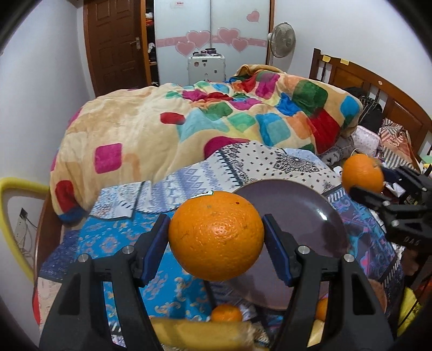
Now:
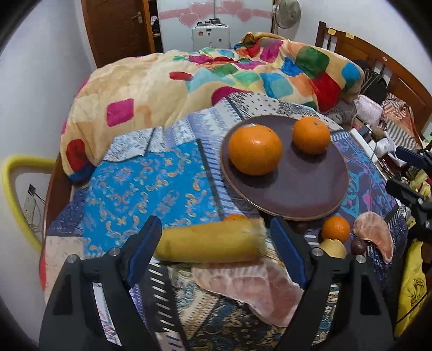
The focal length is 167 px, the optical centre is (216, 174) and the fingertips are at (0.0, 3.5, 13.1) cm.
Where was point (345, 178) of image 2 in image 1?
[344, 245]
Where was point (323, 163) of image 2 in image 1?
[321, 233]
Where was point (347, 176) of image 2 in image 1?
[346, 241]
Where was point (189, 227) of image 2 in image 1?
[177, 322]
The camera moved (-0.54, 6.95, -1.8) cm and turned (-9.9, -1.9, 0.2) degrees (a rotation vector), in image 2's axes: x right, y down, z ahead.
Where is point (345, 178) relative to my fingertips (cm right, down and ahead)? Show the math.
Same point in image 1: (344, 245)
Lens distortion: too large to triangulate
Estimated depth: about 18.4 cm
Right of the camera: about 18.3 cm
Down from the camera: about 0.6 cm
Offset = (right, down, depth) - fingertips = (18.3, 0.6, 18.4) - (0.0, 3.5, 13.1) = (18.3, -2.9, 5.3) cm
Between the fingers? no
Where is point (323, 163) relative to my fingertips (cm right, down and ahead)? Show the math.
Same point in image 1: (321, 233)
Lens distortion: too large to triangulate
Estimated depth: about 21.9 cm
Right of the camera: about 16.6 cm
Down from the camera: about -1.6 cm
Offset = (right, down, depth) - fingertips = (16.6, -1.6, 21.9) - (0.0, 3.5, 13.1) = (16.6, -5.1, 8.8) cm
Between the fingers? no
